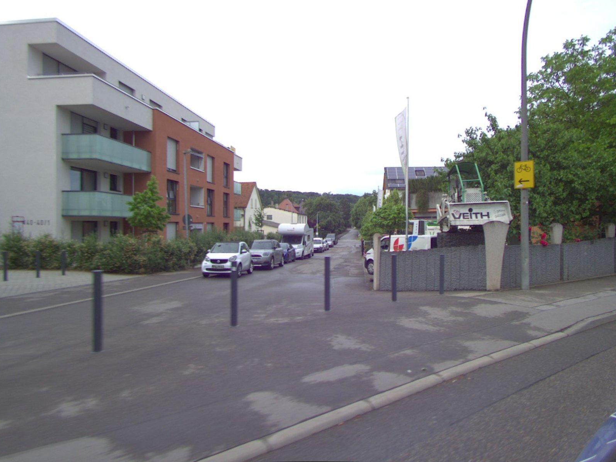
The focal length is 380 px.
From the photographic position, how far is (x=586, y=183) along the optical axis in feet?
41.0

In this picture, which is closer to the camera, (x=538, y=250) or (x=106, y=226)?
(x=538, y=250)

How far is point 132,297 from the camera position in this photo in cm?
1027

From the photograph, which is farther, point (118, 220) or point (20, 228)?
point (118, 220)

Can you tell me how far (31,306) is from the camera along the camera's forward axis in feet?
28.9

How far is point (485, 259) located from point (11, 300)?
11634 millimetres

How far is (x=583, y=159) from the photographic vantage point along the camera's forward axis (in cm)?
1468

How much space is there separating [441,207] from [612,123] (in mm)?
9756

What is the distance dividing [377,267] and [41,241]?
47.9ft

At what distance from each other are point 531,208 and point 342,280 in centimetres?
731

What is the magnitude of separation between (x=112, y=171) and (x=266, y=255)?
38.7ft

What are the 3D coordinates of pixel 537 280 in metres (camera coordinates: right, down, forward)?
(6.08, 1.26, 10.00)

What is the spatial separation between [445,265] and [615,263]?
8.15 metres

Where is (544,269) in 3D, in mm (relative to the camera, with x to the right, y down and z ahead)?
(6469, 1004, 10304)

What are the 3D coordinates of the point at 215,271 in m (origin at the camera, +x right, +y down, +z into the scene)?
(-3.95, 1.68, 16.54)

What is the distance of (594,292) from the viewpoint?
845 cm

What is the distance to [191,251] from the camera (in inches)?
774

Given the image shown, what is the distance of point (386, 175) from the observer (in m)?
67.0

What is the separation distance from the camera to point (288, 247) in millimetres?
27553

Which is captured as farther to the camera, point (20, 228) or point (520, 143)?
point (20, 228)

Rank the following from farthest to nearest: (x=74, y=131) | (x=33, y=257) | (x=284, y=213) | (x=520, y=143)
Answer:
(x=284, y=213) > (x=74, y=131) > (x=33, y=257) > (x=520, y=143)

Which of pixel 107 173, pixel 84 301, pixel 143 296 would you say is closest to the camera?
pixel 84 301

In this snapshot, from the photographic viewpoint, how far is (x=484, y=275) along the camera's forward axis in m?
9.45
